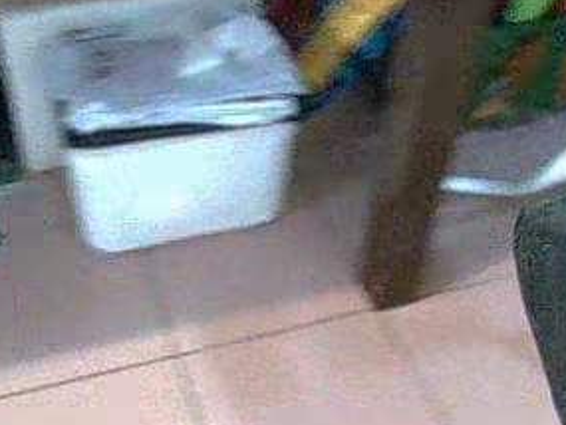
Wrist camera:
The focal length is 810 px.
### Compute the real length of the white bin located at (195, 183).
~287 millimetres

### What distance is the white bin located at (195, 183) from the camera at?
~1034 millimetres

